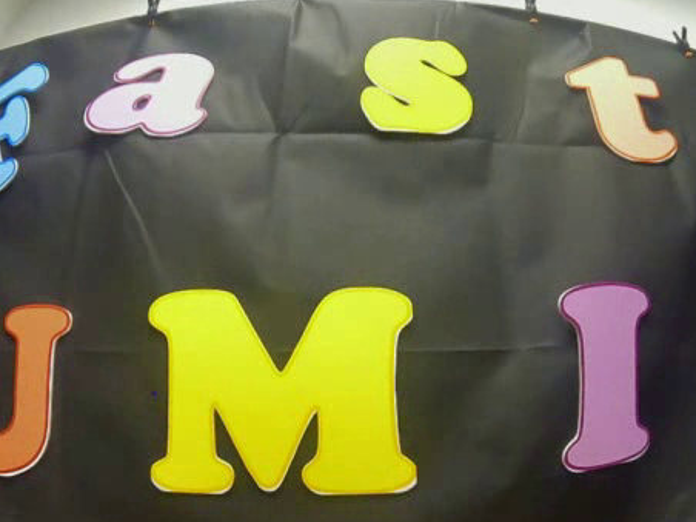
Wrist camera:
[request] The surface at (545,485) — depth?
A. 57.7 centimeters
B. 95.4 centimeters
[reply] A
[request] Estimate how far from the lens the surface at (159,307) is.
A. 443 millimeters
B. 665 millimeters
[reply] B
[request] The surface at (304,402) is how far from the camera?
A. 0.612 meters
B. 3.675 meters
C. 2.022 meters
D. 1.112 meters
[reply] A
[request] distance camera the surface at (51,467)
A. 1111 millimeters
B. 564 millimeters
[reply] B
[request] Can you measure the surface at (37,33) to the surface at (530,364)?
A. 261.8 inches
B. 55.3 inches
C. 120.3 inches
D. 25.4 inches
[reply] B
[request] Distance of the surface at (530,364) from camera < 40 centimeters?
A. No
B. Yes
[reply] A
